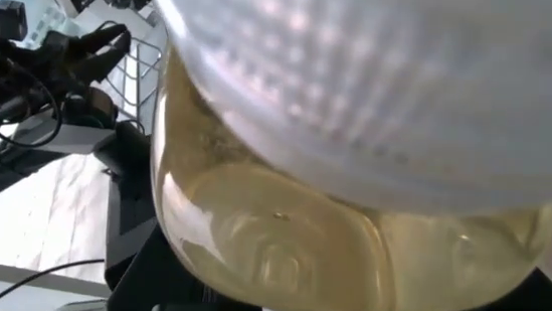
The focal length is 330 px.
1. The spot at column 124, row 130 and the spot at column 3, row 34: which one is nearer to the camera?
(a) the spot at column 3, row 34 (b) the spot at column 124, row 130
(a)
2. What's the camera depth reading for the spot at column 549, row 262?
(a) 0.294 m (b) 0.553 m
(a)
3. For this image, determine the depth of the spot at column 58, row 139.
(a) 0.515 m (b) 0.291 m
(a)
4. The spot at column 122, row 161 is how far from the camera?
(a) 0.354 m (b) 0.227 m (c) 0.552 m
(c)
